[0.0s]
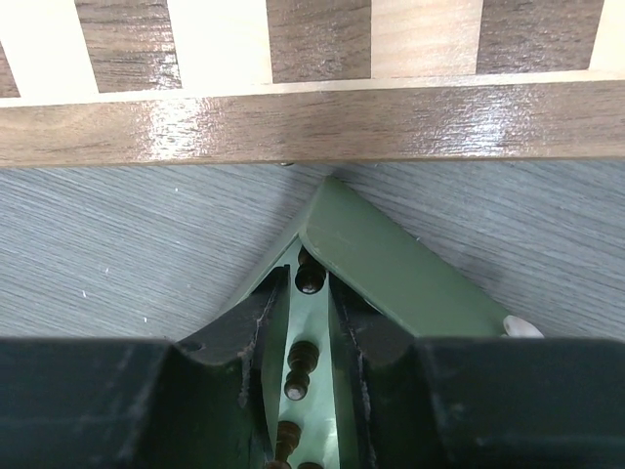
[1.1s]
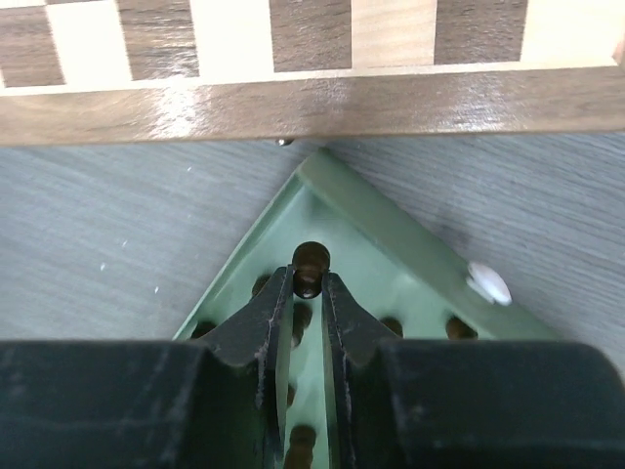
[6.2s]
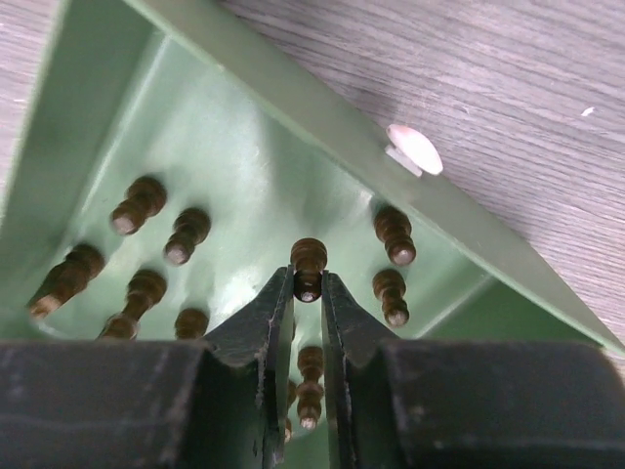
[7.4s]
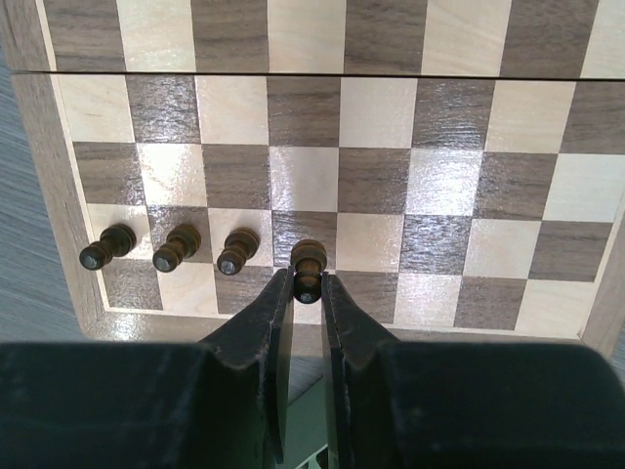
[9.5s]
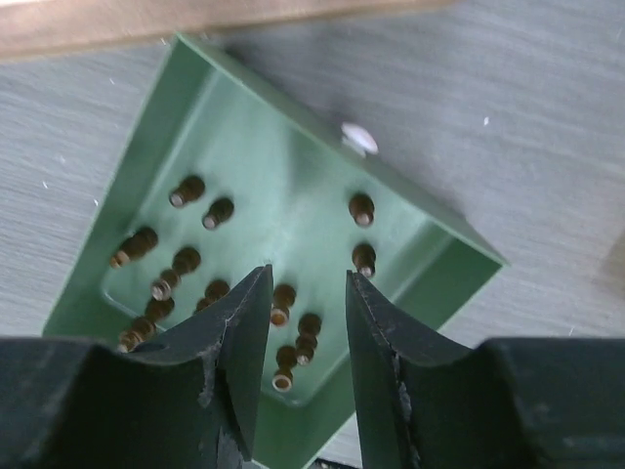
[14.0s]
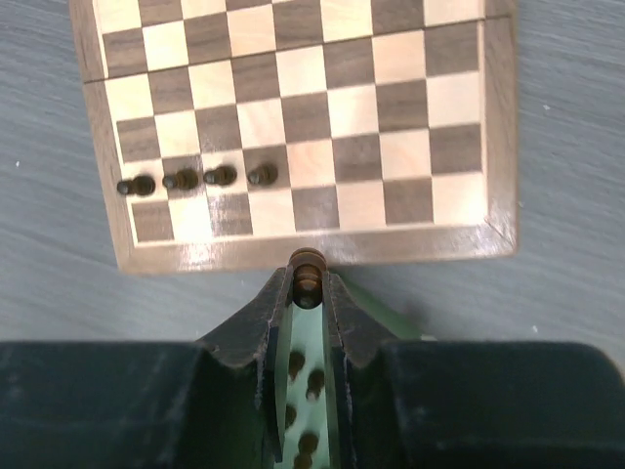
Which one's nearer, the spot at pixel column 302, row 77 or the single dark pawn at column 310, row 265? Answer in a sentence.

Depth-wise, of the spot at pixel column 302, row 77 and the single dark pawn at column 310, row 265, the nearer is the single dark pawn at column 310, row 265.

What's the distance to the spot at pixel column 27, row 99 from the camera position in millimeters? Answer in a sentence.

The z-distance from the camera to the spot at pixel column 27, row 99 is 307 millimetres.

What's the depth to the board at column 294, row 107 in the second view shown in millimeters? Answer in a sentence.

The estimated depth of the board at column 294, row 107 in the second view shown from the camera is 154 millimetres.

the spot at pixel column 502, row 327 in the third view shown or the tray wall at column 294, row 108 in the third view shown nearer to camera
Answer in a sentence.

For the spot at pixel column 502, row 327 in the third view shown versus the tray wall at column 294, row 108 in the third view shown, closer to the camera is the tray wall at column 294, row 108 in the third view shown.

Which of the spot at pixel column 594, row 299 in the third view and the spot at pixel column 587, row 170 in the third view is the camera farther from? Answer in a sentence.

Of the two, the spot at pixel column 594, row 299 in the third view and the spot at pixel column 587, row 170 in the third view, the farther is the spot at pixel column 594, row 299 in the third view.

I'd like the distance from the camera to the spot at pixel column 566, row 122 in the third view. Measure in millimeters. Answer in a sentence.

From where the picture was taken, the spot at pixel column 566, row 122 in the third view is about 149 millimetres away.

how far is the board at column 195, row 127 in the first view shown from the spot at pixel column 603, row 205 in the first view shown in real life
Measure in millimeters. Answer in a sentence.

The board at column 195, row 127 in the first view shown lies at a distance from the spot at pixel column 603, row 205 in the first view shown of about 155 millimetres.

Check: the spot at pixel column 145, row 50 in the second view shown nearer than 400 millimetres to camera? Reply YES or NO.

YES.

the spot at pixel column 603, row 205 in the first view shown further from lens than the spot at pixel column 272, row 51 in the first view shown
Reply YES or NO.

YES.

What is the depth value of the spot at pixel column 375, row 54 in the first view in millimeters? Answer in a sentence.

The camera is separated from the spot at pixel column 375, row 54 in the first view by 113 millimetres.

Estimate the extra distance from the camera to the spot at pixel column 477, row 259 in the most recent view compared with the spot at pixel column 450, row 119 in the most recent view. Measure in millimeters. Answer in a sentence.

Taking the spot at pixel column 450, row 119 in the most recent view as the reference, the spot at pixel column 477, row 259 in the most recent view is farther away by 37 millimetres.

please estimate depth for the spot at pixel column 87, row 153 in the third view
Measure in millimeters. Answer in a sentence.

Measured from the camera, the spot at pixel column 87, row 153 in the third view is 143 millimetres away.

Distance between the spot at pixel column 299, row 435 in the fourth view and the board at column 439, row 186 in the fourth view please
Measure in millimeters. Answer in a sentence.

The distance separating the spot at pixel column 299, row 435 in the fourth view and the board at column 439, row 186 in the fourth view is roughly 155 millimetres.

